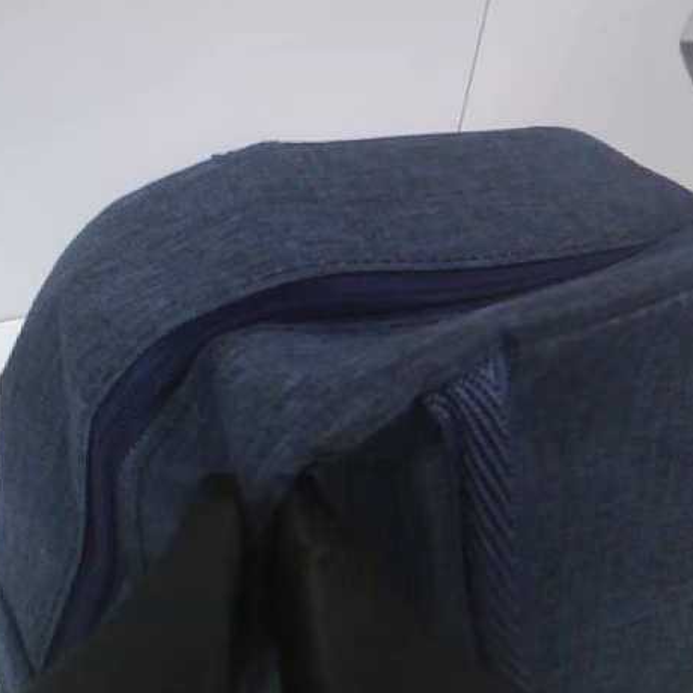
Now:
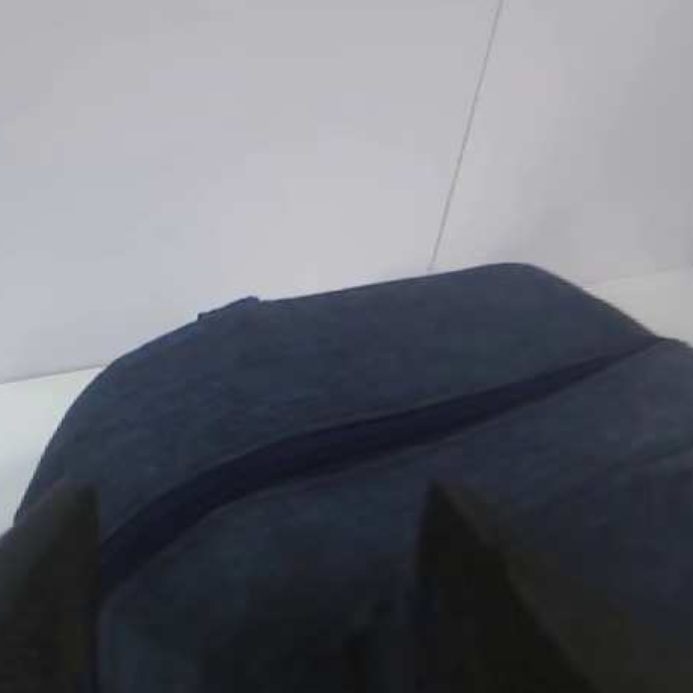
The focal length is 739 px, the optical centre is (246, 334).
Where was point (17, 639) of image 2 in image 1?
on the gripper
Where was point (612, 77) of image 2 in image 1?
out of view
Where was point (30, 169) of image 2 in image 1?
[5, 84]
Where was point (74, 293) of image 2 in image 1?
[61, 224]
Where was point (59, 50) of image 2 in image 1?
out of view
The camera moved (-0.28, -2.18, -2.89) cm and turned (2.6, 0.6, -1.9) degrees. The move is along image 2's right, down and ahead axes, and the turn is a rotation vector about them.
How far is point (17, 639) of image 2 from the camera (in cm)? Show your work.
Match in image 1: it moves with the camera, so can't triangulate
Depth ≈ 8.3 cm
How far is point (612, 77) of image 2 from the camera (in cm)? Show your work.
Match in image 1: out of view, so can't triangulate
Depth ≈ 53.9 cm
